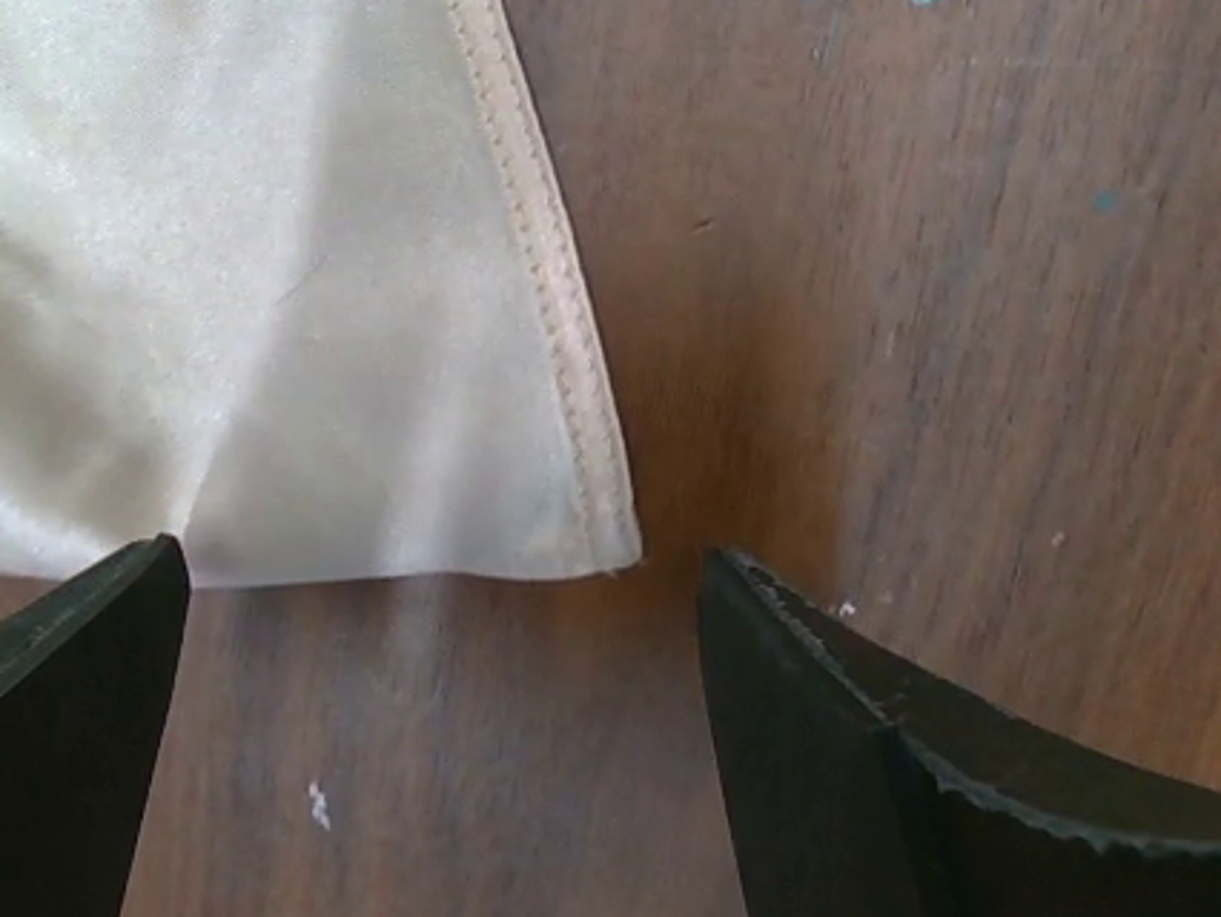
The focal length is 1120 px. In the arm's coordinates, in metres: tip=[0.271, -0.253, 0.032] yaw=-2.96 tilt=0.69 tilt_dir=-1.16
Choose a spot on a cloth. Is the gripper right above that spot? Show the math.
Cloth: pixel (58, 173)
Spot straight below the gripper: (468, 532)
Offset right in the image ≈ -0.061 m
Offset up in the image ≈ 0.053 m
Image right, in the arm's axes = (cos(yaw), sin(yaw)) = (cos(-2.96), sin(-2.96)) = (-0.984, -0.181)
Image up, in the arm's axes = (-sin(yaw), cos(yaw)) = (0.181, -0.984)
Move = offset right × image right + offset up × image up = -0.061 × (-0.984, -0.181) + 0.053 × (0.181, -0.984) = (0.070, -0.041) m
Target = tip + move = (0.271, -0.253) + (0.070, -0.041) = (0.341, -0.294) m
Length of the move = √(0.070² + (-0.041)²) = 0.081 m
Lined up (within 0.02 m)? 0.081 ≥ 0.02, so no
